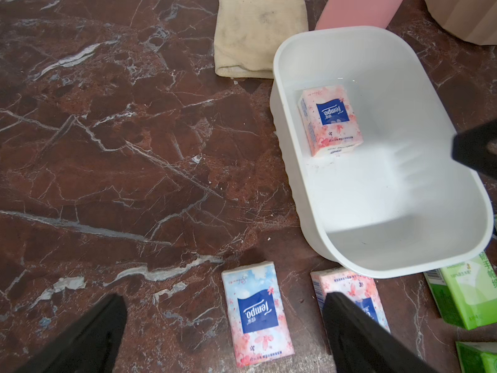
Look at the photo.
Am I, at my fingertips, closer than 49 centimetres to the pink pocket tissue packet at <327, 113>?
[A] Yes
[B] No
A
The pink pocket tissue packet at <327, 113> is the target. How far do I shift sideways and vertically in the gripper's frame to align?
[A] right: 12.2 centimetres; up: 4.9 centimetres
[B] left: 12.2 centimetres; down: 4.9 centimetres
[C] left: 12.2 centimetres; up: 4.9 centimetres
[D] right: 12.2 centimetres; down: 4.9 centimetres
A
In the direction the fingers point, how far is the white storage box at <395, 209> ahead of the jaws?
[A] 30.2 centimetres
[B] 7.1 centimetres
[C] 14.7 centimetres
C
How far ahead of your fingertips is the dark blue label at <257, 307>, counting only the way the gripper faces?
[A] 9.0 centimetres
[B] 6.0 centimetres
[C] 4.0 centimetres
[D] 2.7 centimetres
B
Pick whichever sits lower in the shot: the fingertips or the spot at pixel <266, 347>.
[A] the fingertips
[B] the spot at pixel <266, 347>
B
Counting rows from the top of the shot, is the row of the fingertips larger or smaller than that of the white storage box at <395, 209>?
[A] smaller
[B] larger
B
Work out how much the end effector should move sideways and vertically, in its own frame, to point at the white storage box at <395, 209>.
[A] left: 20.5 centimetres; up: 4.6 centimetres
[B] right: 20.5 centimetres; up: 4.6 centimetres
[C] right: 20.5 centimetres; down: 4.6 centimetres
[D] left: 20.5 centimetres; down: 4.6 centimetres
C
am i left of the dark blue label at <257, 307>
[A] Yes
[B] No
A
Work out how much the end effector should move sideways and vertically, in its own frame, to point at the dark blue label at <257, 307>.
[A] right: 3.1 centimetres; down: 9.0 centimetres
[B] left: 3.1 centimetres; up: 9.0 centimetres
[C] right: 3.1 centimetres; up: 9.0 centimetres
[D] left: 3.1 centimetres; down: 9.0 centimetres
A
